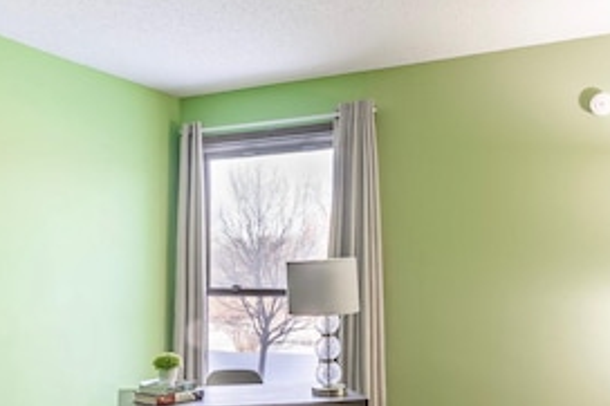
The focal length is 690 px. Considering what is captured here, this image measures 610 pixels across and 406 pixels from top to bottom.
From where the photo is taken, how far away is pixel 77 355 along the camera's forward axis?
3758mm

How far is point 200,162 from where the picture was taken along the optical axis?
14.6 feet

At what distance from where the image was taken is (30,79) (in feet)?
11.9

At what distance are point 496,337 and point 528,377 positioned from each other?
0.85 ft

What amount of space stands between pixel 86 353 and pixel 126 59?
167 cm

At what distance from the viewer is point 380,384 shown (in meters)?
3.83

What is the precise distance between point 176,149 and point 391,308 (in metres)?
1.83

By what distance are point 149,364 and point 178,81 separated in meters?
1.79

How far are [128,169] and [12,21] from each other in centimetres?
120

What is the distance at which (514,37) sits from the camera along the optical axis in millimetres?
3583

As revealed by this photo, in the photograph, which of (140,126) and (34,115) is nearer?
(34,115)

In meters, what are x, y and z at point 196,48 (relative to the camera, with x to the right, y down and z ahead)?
(-0.58, -0.80, 3.69)

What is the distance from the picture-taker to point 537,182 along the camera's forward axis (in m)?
3.65

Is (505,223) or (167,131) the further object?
(167,131)

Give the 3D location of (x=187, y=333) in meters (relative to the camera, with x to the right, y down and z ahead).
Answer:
(-0.76, 0.85, 4.33)

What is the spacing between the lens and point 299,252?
169 inches

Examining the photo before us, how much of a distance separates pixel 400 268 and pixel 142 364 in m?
1.72

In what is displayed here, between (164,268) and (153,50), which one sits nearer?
(153,50)

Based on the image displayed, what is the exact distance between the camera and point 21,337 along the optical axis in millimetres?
3430

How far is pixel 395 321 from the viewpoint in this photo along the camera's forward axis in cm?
390

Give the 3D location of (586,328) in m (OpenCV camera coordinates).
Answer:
(1.40, 0.64, 3.45)
